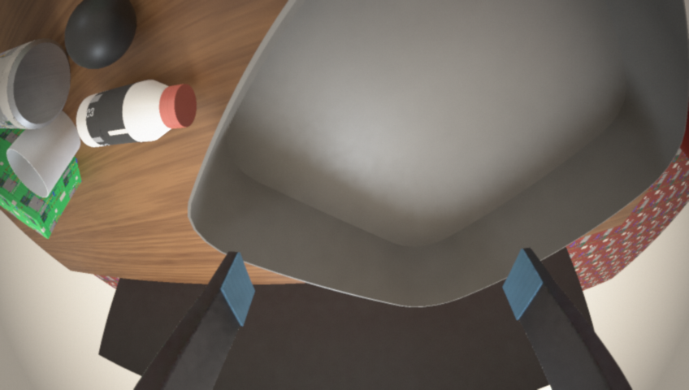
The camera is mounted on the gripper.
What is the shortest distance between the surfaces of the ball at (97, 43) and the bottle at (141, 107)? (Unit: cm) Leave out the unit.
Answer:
2.2
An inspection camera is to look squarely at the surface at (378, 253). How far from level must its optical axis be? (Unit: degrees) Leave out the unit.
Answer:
0
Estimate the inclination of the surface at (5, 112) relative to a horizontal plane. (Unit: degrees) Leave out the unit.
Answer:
2
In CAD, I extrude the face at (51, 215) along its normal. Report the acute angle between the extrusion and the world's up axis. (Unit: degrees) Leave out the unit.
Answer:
90
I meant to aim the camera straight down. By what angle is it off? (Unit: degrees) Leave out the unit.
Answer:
49
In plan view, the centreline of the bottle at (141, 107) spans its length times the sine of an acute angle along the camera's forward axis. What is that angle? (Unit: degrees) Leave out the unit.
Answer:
2
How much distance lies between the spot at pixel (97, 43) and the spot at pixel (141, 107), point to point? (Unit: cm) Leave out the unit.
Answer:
5.4
